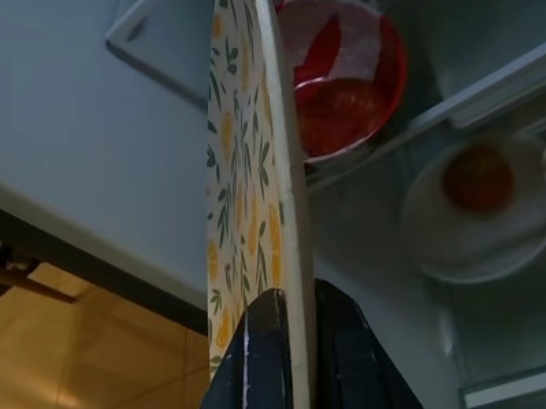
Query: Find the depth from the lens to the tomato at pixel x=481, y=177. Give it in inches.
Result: About 20.8 in.
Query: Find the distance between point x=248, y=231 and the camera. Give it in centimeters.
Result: Approximately 15.4 cm.
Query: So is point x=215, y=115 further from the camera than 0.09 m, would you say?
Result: yes
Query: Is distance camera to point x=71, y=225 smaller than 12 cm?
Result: no
